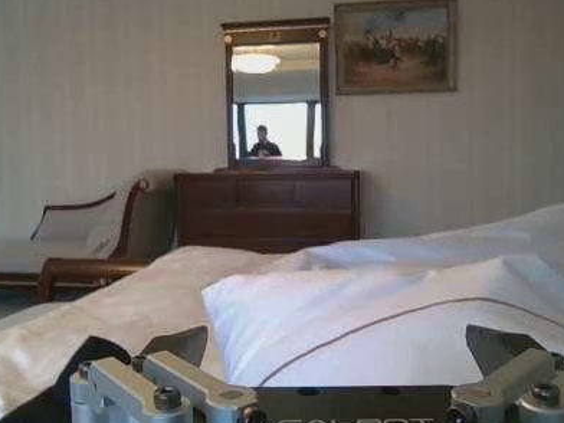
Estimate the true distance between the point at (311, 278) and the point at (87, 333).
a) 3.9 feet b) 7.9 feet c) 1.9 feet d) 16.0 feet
c)
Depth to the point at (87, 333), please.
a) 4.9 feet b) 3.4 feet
b)
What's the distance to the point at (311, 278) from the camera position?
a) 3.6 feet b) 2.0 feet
b)
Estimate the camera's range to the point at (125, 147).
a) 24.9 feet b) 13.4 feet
b)
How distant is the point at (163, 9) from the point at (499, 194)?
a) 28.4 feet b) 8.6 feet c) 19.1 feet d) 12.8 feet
b)
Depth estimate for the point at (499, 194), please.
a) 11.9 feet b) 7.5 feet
a)
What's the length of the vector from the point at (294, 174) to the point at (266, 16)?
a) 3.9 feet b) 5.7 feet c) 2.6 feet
a)
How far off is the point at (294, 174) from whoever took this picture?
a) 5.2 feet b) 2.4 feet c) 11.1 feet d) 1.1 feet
c)
